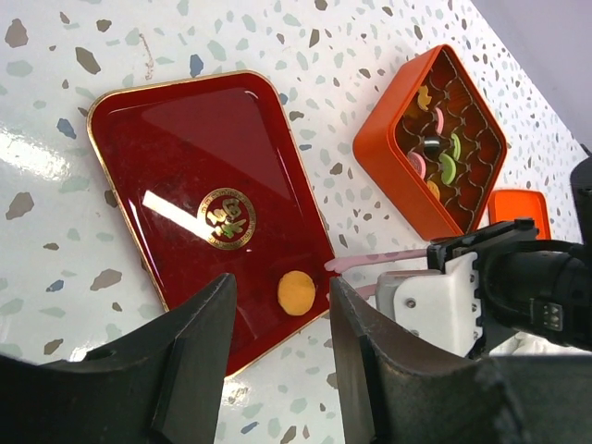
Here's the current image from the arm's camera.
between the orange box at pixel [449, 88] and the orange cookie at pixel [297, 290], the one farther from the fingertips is the orange box.
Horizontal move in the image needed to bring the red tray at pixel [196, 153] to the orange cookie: right.
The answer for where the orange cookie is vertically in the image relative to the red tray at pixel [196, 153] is down.
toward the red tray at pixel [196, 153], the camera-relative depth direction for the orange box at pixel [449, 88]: closer
